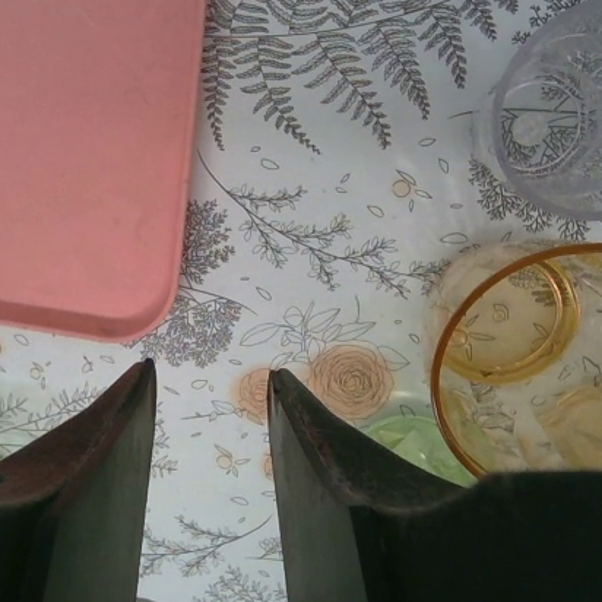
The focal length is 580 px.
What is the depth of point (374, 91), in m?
0.243
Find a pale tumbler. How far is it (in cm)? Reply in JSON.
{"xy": [595, 97], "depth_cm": 22.8}
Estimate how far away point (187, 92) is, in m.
0.254
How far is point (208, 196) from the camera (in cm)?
26.7
